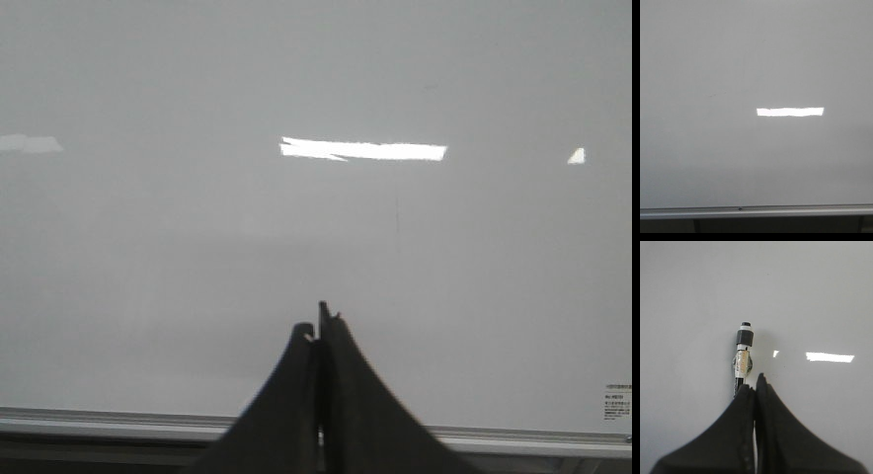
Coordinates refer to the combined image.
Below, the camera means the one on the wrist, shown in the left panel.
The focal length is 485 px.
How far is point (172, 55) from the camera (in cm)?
35.7
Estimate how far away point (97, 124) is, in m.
0.36
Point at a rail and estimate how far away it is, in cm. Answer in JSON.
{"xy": [98, 421], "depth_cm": 36.9}
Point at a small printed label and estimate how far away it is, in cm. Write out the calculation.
Location: (616, 405)
Edges: (616, 384), (616, 419)
Size in pixels = 419 - 384 = 35 px
Real size ~ 2.9 cm
Distance = focal length * real size / size in pixels = 485 * 2.9 / 35 = 40.2 cm
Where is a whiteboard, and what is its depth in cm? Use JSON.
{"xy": [197, 245], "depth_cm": 36.8}
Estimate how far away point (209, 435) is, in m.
0.37
